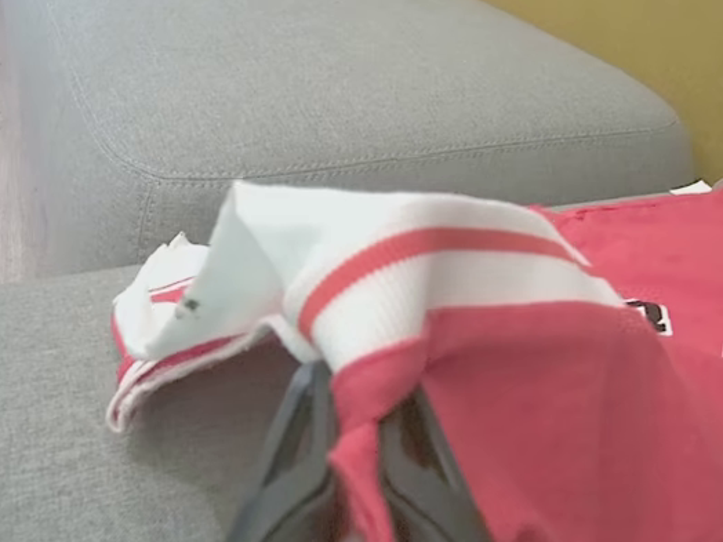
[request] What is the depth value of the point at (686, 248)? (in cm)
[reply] 32.1
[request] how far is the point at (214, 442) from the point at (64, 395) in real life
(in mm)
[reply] 54
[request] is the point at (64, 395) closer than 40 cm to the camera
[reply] Yep
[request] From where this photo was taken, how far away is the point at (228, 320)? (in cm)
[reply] 12.8
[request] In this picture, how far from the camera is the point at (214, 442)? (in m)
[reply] 0.192
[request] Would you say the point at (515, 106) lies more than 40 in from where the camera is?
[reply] Nope
